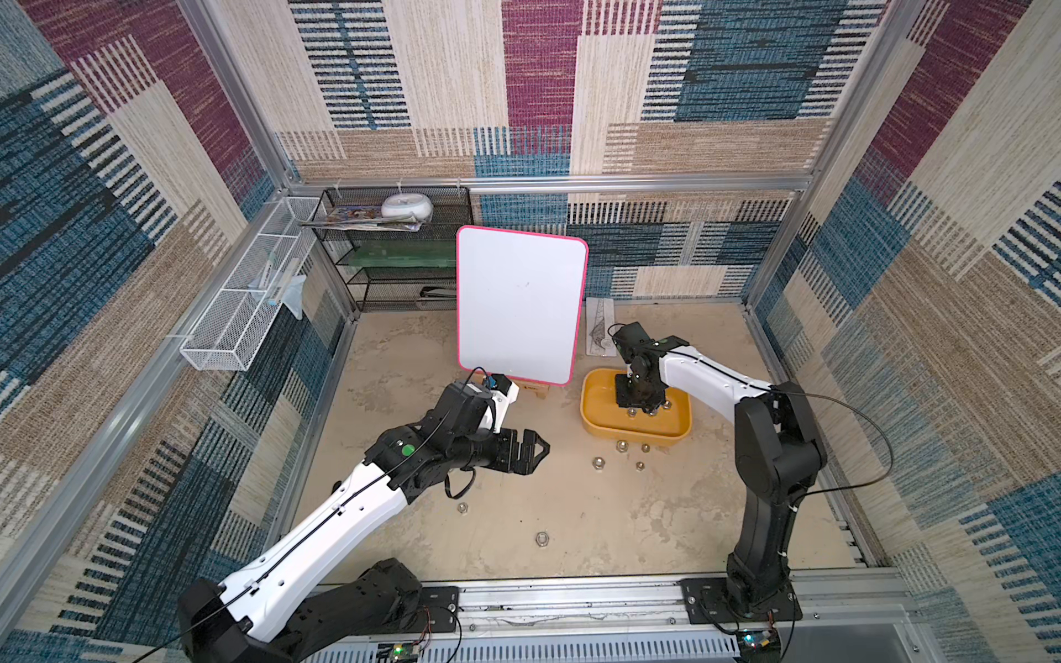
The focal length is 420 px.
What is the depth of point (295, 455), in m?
0.980
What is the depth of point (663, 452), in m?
0.943
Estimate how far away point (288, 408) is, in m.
0.958
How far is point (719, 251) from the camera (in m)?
1.147
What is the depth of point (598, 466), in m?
0.915
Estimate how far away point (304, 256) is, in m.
0.857
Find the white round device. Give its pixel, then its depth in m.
(414, 206), 0.903 m
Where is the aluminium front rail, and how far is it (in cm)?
(875, 616), 73.9 cm
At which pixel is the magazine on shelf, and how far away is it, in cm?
(357, 218), 93.3 cm
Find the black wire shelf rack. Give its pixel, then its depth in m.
(395, 246), 1.084 m
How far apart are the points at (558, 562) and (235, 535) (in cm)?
61.2
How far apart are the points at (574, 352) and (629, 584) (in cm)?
46.9
